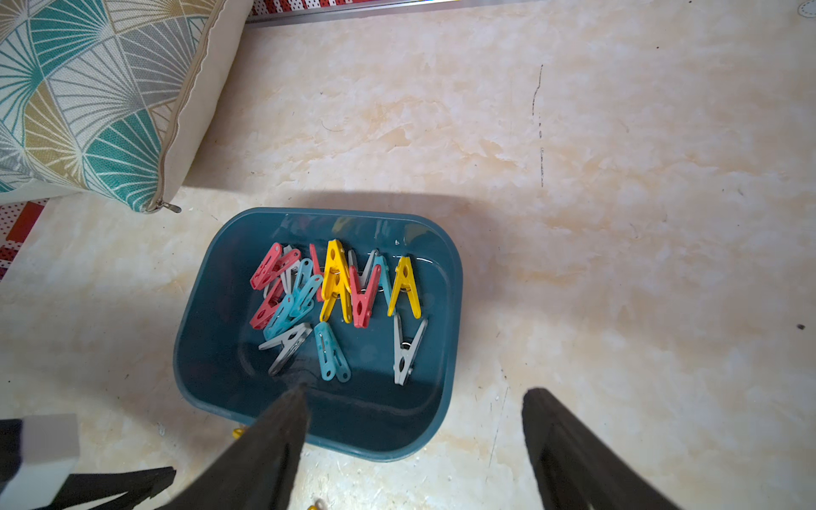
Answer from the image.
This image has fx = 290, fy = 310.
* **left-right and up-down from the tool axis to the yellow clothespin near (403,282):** Left: 0.7 centimetres, down: 5.5 centimetres.
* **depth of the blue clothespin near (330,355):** 25.9 centimetres.
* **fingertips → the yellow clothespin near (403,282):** 17.4 centimetres.
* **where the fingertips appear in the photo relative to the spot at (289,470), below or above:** Above.
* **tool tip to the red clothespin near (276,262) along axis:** 20.2 centimetres.
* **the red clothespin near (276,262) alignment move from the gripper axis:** Left: 14.3 centimetres, down: 5.7 centimetres.
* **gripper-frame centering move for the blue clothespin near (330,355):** Left: 7.3 centimetres, down: 10.6 centimetres.
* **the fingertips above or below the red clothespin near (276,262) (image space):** Below.
